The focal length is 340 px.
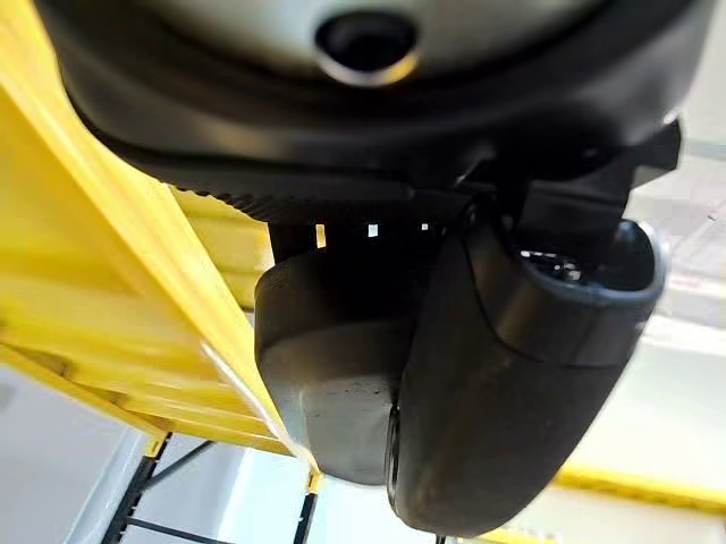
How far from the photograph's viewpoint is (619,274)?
63 millimetres

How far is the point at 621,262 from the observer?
0.212ft

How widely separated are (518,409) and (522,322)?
22 millimetres

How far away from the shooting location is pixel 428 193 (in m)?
0.063

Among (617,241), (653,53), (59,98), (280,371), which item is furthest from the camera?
(59,98)

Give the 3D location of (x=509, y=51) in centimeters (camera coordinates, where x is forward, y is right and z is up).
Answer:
(4.4, 1.7, 3.1)

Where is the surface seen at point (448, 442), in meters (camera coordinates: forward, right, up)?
(0.081, 0.016, -0.037)

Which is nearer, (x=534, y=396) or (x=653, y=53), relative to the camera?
(x=653, y=53)

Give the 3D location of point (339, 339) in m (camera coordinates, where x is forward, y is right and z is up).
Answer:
(0.097, -0.011, -0.015)

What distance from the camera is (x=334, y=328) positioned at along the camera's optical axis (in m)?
0.097

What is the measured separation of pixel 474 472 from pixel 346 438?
5.2cm

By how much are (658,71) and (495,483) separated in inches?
3.53

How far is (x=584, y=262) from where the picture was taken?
0.210 ft

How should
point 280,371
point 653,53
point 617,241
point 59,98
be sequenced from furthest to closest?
1. point 59,98
2. point 280,371
3. point 617,241
4. point 653,53

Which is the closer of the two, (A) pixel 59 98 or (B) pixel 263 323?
(B) pixel 263 323

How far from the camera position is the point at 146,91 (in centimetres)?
4.9

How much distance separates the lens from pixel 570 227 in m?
0.060

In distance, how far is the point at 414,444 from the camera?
9.1 cm

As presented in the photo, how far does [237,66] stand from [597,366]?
7.7cm

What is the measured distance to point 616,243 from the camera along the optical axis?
0.064m

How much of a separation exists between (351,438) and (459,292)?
0.080 meters

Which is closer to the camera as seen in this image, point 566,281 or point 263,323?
point 566,281
